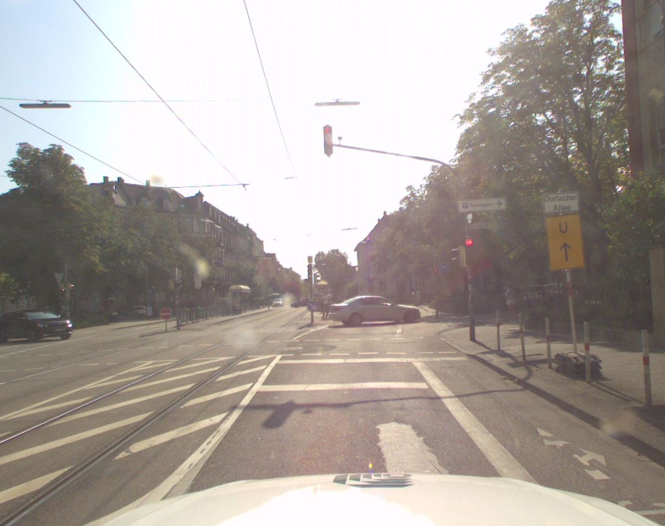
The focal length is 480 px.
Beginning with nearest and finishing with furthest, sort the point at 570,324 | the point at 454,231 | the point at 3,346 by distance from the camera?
the point at 570,324 < the point at 3,346 < the point at 454,231

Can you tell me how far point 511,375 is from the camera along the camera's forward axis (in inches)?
317

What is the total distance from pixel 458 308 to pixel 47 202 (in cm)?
2903

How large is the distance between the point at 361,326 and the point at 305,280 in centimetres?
506

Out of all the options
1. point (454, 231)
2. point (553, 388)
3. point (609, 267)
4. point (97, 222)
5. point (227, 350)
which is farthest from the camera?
point (97, 222)

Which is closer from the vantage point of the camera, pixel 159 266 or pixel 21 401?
pixel 21 401

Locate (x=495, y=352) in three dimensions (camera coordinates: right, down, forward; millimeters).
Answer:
(3839, 2084, 10853)

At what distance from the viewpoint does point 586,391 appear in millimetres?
6564

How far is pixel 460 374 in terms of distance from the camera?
873 centimetres

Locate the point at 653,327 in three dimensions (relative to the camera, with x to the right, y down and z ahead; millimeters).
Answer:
(6591, 1296, 9285)

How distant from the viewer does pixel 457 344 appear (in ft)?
44.6

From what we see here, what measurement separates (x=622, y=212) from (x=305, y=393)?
26.8 feet

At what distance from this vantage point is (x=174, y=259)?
53897 mm

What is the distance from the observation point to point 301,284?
1068 inches

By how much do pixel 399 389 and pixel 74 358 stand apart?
41.0ft

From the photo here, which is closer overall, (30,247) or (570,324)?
(570,324)

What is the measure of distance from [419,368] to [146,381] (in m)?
5.43

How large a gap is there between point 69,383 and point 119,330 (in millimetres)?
26906

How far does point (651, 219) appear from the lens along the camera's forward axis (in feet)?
33.3

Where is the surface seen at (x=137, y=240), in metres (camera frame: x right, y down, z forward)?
(-20.64, -2.24, 53.16)

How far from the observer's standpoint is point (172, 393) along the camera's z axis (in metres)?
7.99

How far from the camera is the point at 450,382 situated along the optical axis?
8.19 metres
